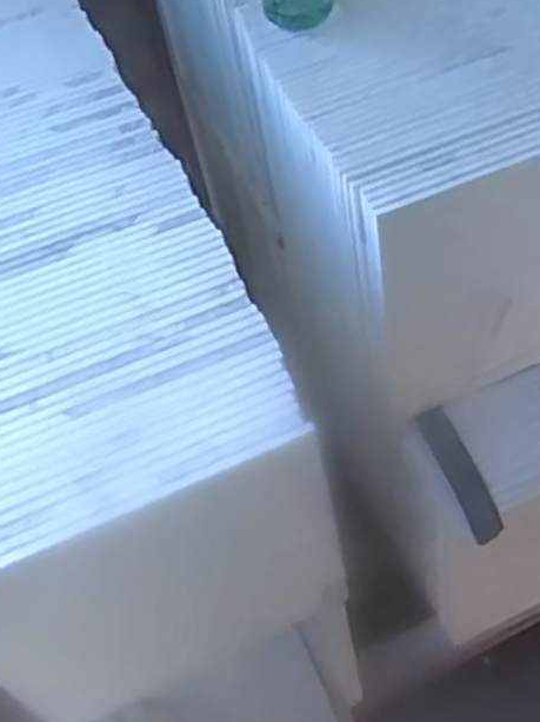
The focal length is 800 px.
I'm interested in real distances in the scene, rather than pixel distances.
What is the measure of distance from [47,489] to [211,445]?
12.4cm

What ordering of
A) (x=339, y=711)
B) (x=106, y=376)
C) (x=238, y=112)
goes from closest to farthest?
(x=106, y=376), (x=339, y=711), (x=238, y=112)

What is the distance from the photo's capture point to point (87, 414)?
626 millimetres

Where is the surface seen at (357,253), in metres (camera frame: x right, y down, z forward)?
(0.086, -0.105, 0.787)

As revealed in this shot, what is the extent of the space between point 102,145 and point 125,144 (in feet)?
0.071

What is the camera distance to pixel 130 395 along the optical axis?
62.9 cm

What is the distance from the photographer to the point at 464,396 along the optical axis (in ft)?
3.043

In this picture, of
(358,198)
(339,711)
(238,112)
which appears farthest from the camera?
(238,112)

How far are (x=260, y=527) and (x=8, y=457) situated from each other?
0.877 feet

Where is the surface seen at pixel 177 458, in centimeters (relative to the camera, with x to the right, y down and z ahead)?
(-6.9, 7.3, 59.9)

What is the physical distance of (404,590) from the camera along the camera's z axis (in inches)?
39.81

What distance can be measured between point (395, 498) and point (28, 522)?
497mm

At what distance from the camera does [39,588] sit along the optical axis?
777 millimetres

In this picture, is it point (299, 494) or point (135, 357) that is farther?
point (299, 494)

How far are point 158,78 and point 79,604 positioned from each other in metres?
1.044

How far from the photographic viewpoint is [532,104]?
2.465 feet

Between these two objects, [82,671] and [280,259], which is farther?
[280,259]

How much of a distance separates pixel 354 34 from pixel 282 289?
0.444m

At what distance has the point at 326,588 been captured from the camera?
0.789 metres

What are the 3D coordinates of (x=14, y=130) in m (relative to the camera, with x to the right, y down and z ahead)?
(-0.248, -0.224, 0.796)

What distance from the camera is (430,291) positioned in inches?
30.81

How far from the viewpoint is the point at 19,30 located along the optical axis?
882 mm

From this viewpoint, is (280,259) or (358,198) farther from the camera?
(280,259)
